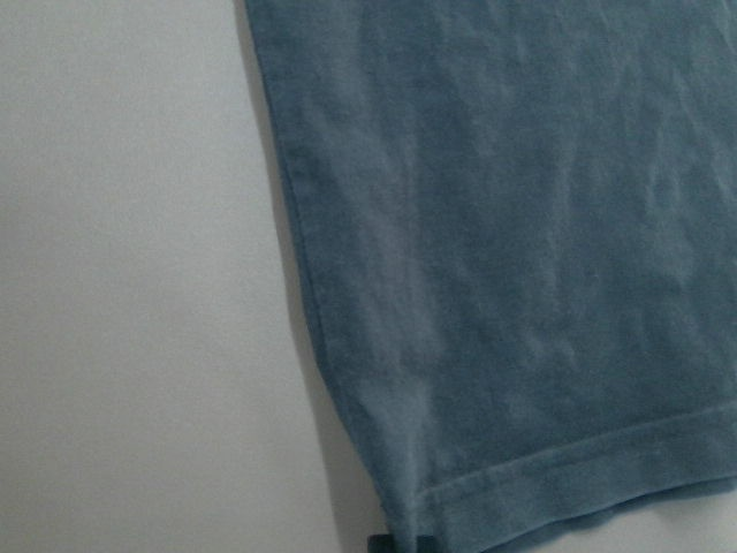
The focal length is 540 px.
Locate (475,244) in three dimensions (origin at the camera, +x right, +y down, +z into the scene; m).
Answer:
(0.035, -0.012, 0.178)

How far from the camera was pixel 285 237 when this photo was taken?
0.535 ft

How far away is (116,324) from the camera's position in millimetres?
147

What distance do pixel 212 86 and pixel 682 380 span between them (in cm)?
18.6

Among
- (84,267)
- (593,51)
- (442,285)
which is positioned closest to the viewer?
(84,267)

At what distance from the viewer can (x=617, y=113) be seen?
202 millimetres

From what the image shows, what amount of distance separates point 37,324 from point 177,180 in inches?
2.14

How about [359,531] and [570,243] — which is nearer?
[359,531]

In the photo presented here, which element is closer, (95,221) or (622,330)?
(95,221)

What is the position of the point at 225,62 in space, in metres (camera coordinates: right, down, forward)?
(-0.045, -0.068, 0.167)

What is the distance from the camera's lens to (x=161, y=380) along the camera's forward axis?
0.485ft

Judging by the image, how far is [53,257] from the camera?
14.6cm

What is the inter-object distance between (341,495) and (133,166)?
0.11 meters

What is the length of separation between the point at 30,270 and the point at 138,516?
0.07 meters

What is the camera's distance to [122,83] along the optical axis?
0.517 ft

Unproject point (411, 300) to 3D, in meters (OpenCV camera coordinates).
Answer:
(0.013, 0.006, 0.168)

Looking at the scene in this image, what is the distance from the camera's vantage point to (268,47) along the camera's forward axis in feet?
0.56

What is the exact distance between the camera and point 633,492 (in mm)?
179

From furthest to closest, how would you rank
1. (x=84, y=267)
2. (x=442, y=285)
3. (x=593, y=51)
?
(x=593, y=51) → (x=442, y=285) → (x=84, y=267)

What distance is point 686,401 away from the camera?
18.8cm

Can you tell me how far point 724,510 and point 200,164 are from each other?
0.704 feet

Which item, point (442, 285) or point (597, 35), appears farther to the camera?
point (597, 35)

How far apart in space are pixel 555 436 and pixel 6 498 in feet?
0.52
